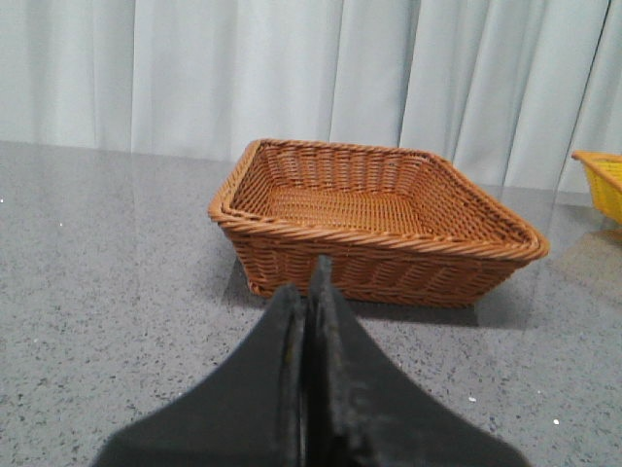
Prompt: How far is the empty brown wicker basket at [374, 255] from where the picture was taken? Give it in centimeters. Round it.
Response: 32

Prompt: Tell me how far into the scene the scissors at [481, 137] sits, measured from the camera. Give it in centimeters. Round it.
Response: No scissors visible

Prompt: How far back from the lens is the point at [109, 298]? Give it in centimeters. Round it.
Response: 33

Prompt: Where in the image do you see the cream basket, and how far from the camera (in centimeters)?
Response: Not found

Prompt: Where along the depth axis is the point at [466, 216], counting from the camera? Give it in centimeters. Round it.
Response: 45

